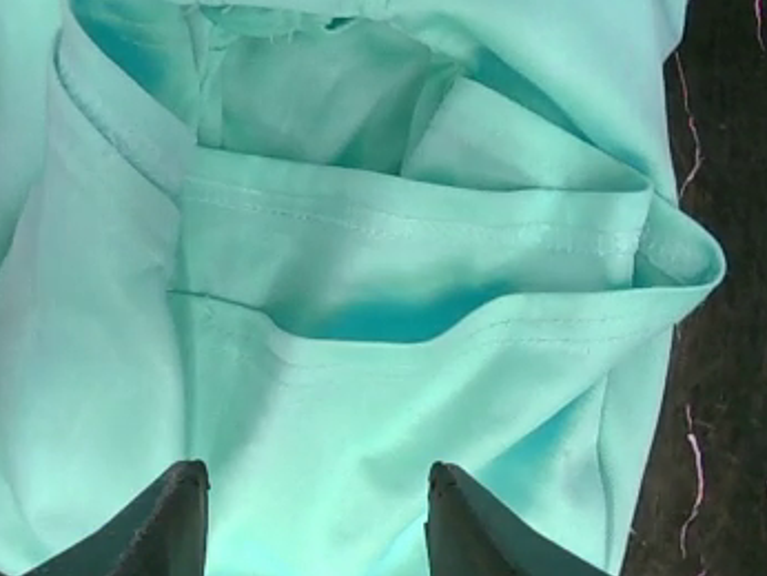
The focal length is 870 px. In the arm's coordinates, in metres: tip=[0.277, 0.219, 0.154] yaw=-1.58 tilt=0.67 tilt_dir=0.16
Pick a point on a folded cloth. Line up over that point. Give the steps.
Folded cloth: pixel (338, 275)
Spot straight below the gripper: (364, 369)
Offset right in the picture ≈ -0.008 m
Offset up in the picture ≈ 0.025 m
Picture right, in the arm's axes = (cos(yaw), sin(yaw)) = (cos(-1.58), sin(-1.58)) = (-0.009, -1.000)
Picture up, in the arm's axes = (-sin(yaw), cos(yaw)) = (1.000, -0.009)
Move = offset right * picture right + offset up * picture up = -0.008 * (-0.009, -1.000) + 0.025 * (1.000, -0.009) = (0.025, 0.008) m
Target = tip + move = (0.277, 0.219) + (0.025, 0.008) = (0.302, 0.227) m
Distance to move = sqrt(0.025^2 + 0.008^2) = 0.026 m
Lined up to begin with (within 0.02 m)? 0.026 >= 0.02, so no
